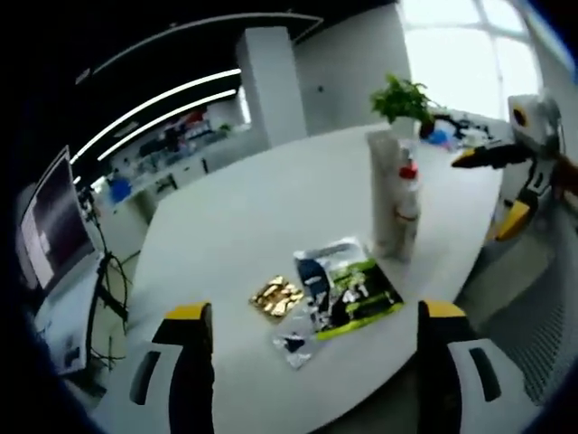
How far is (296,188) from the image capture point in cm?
55.1

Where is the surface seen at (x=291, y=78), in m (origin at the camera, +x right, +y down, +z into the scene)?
(-0.244, -2.114, 2.228)

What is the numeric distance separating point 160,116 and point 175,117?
0.414m

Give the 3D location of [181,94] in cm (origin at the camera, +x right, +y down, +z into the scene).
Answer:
(-284.8, -289.4, 290.3)

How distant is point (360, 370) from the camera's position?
0.154 m

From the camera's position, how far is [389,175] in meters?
0.208

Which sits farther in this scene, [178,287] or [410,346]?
[178,287]

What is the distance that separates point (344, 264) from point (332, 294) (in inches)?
2.17

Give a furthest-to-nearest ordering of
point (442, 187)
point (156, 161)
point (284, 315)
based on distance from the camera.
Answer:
point (156, 161) → point (442, 187) → point (284, 315)

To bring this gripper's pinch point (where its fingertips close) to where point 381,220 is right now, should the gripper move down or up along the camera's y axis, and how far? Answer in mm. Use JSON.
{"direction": "up", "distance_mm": 54}

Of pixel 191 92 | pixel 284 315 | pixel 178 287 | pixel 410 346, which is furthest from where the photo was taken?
pixel 191 92

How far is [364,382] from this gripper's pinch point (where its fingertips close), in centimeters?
13.1

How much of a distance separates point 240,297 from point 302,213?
23.0cm

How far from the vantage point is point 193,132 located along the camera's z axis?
344.2 cm

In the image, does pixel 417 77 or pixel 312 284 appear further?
pixel 417 77

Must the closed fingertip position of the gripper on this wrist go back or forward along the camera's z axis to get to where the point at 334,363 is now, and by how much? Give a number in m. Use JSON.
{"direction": "forward", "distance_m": 0.044}

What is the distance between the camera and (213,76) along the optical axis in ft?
9.616

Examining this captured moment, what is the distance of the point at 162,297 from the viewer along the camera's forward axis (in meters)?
0.276

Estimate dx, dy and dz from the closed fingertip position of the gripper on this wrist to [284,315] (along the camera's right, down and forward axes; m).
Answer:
(-0.029, 0.071, 0.107)

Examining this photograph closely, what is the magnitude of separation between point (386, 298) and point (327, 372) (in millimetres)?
118

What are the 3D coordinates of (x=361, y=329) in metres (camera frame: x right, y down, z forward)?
(0.064, 0.126, 0.196)

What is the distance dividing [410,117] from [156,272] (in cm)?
121.7

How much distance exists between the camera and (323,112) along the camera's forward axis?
285.1 centimetres

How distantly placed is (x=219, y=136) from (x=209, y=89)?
1.657 meters

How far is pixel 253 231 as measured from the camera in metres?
0.410

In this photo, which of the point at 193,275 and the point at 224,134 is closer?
the point at 193,275

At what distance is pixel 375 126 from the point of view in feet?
4.267
